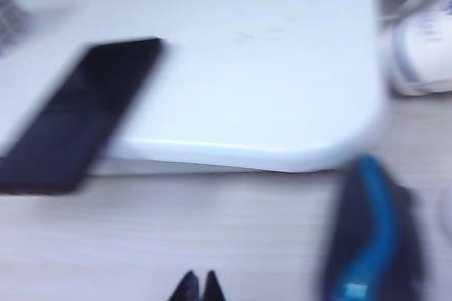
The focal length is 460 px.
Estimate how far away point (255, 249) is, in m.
0.28
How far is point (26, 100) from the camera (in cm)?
35.8
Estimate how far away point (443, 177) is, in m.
0.28
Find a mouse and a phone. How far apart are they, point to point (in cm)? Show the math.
Mouse: at (371, 282), depth ≈ 18.8 cm
Phone: at (55, 149), depth ≈ 28.3 cm
Difference across the image ≈ 17.1 cm
Depth difference = 28.3 - 18.8 = 9.5 cm
Straight-line distance = sqrt(difference across the image^2 + depth difference^2) = sqrt(17.1^2 + 9.5^2) = 19.6 cm
